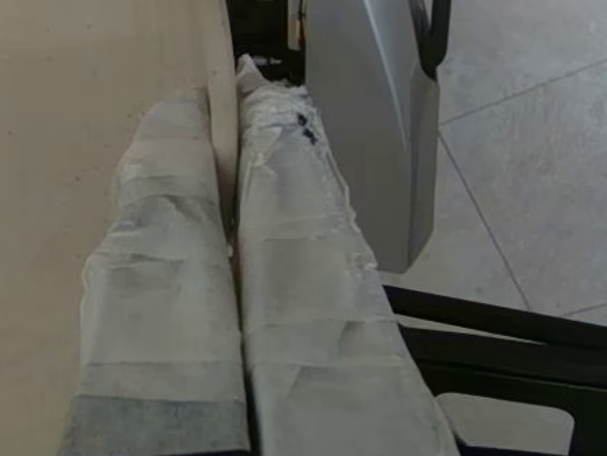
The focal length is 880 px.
> What's nearer the camera in this picture, the spot at pixel (551, 66) or the spot at pixel (532, 357)? Answer in a sentence.
Between the spot at pixel (551, 66) and the spot at pixel (532, 357), the one closer to the camera is the spot at pixel (532, 357).
> Who is nearer to the camera, the spot at pixel (505, 4) or the spot at pixel (581, 381)? Answer in a sentence.
In the depth comparison of the spot at pixel (505, 4) and the spot at pixel (581, 381), the closer one is the spot at pixel (581, 381).
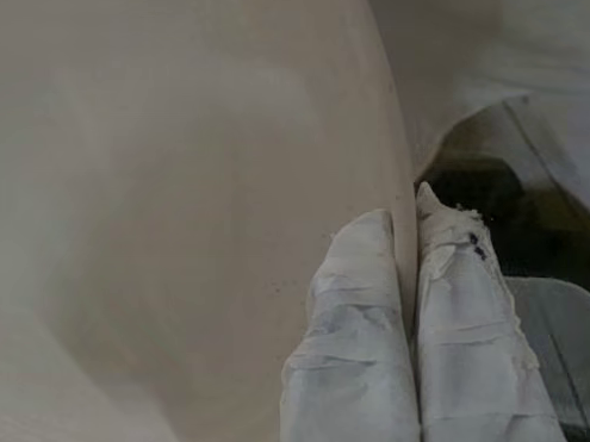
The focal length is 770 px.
> What's nearer the camera in this picture, the spot at pixel (485, 170) or the spot at pixel (295, 212)? Answer in a sentence.
Between the spot at pixel (485, 170) and the spot at pixel (295, 212), the one closer to the camera is the spot at pixel (295, 212).
> Who is nearer to the camera, the spot at pixel (119, 60) or the spot at pixel (563, 286)? Answer in a sentence.
In the depth comparison of the spot at pixel (119, 60) and the spot at pixel (563, 286), the closer one is the spot at pixel (119, 60).
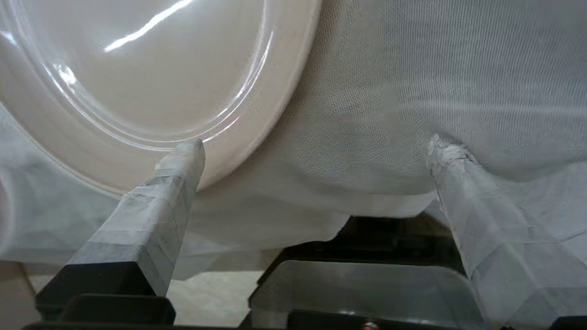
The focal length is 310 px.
> What's nearer the camera in this picture, the spot at pixel (44, 56) or the spot at pixel (371, 241)? Answer in a sentence.
Between the spot at pixel (44, 56) and the spot at pixel (371, 241), the one closer to the camera is the spot at pixel (44, 56).
> Who is nearer to the camera, the spot at pixel (493, 167) or the spot at pixel (65, 237)? Answer in a sentence.
In the depth comparison of the spot at pixel (493, 167) and the spot at pixel (65, 237), the closer one is the spot at pixel (493, 167).
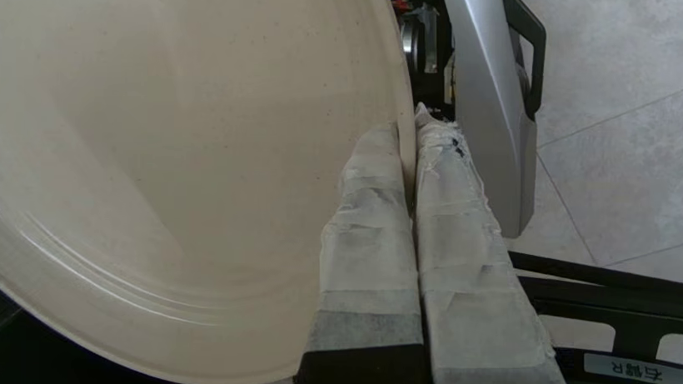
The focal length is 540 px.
> What's nearer the camera in this picture, the spot at pixel (162, 205) or the spot at pixel (645, 191)? Answer in a sentence.
Between the spot at pixel (162, 205) and the spot at pixel (645, 191), the one closer to the camera is the spot at pixel (162, 205).
> Who is nearer to the camera, the spot at pixel (674, 192) or the spot at pixel (639, 19)? Answer in a sentence.
In the depth comparison of the spot at pixel (674, 192) and the spot at pixel (639, 19), the closer one is the spot at pixel (639, 19).
